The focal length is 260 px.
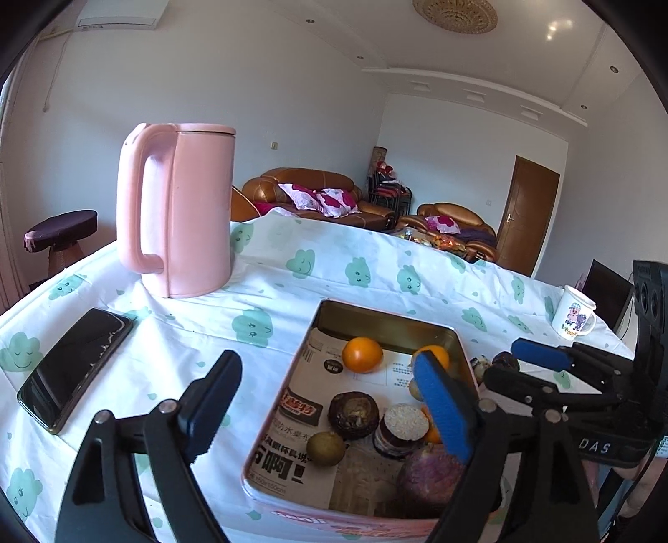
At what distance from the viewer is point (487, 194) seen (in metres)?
3.468

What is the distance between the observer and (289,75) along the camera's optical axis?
224.0 cm

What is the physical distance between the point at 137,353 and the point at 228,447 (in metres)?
0.130

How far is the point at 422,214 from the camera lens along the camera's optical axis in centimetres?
382.1

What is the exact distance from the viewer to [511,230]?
3393mm

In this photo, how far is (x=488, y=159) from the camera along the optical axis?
3280 millimetres

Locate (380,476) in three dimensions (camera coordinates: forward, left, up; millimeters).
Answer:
(138, -37, -132)

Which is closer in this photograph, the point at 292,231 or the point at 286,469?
the point at 286,469

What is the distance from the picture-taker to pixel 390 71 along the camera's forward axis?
9.457 ft

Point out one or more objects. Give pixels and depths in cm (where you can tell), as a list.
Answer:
- green-brown fruit (328, 448): 13.5 cm
- pink tin box (388, 323): 26.0 cm
- black phone (75, 368)
- dark round fruit (354, 414): 16.3 cm
- white mug (572, 317)
- pink kettle (180, 208): 24.7 cm

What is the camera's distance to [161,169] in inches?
8.45

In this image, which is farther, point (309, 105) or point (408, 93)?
point (408, 93)

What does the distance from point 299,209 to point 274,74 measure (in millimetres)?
1679

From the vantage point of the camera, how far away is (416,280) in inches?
17.08

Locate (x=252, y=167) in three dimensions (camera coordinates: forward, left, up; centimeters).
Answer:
(250.7, 81.1, 129.5)

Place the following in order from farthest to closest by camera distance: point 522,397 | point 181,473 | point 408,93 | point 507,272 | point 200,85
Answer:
1. point 408,93
2. point 200,85
3. point 507,272
4. point 522,397
5. point 181,473

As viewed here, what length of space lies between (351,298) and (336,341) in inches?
4.35

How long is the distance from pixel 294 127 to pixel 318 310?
318.4 centimetres
